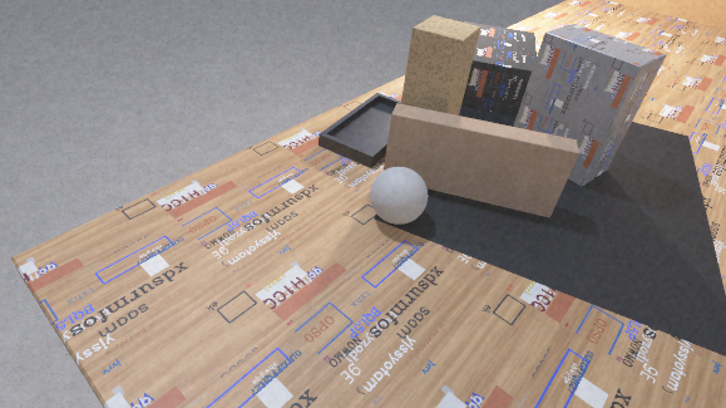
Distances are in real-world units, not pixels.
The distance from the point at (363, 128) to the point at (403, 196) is 219 mm.
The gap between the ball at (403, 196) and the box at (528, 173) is 34 mm.
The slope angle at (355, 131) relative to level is 0°.
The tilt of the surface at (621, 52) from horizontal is 1°.
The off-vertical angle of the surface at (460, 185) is 0°.
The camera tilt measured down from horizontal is 41°.
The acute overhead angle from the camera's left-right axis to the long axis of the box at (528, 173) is 15°.
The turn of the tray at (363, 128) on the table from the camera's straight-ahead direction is 27°.
